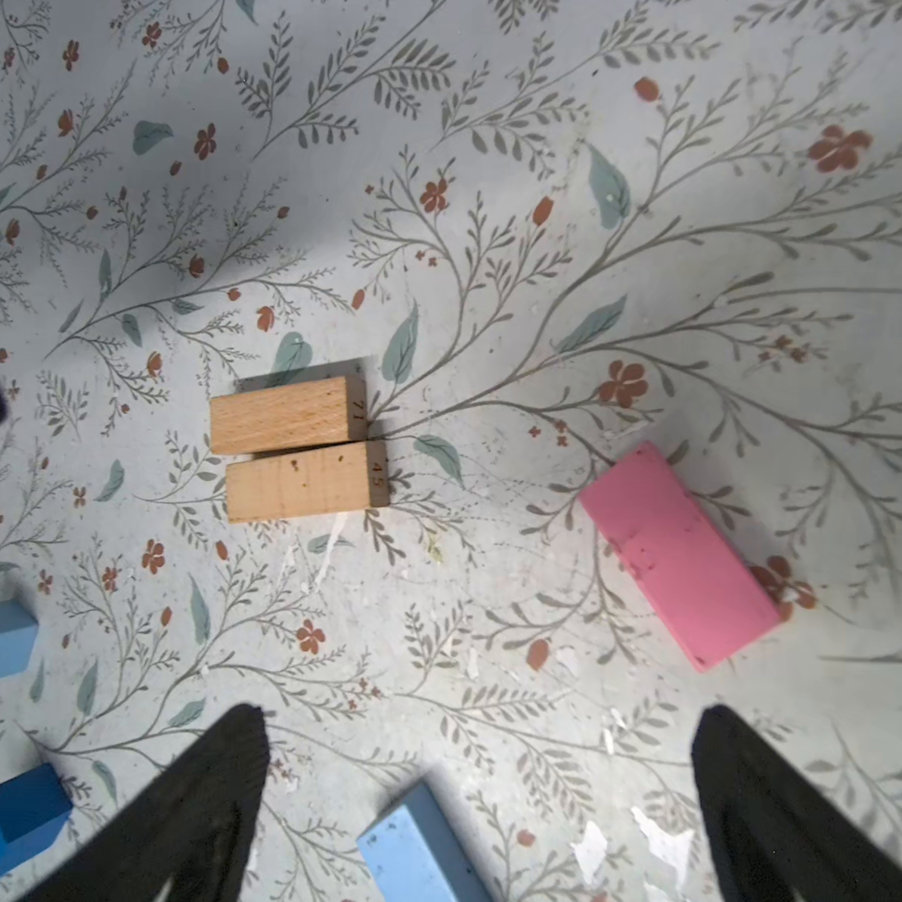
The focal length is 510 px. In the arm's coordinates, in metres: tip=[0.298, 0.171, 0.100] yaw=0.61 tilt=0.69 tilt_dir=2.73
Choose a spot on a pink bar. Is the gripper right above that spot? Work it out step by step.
Pink bar: pixel (676, 550)
Spot straight below the gripper: (579, 623)
Gap right in the image ≈ 0.034 m
Gap up in the image ≈ 0.025 m
Image right, in the arm's axes = (cos(yaw), sin(yaw)) = (cos(0.61), sin(0.61)) = (0.820, 0.573)
Image up, in the arm's axes = (-sin(yaw), cos(yaw)) = (-0.573, 0.820)
Move = gap right × image right + gap up × image up = 0.034 × (0.820, 0.573) + 0.025 × (-0.573, 0.820) = (0.014, 0.040) m
Target = tip + move = (0.298, 0.171) + (0.014, 0.040) = (0.312, 0.211) m
Distance to move = √(0.014² + 0.040²) = 0.042 m
Lined up (within 0.02 m)? 0.042 ≥ 0.02, so no
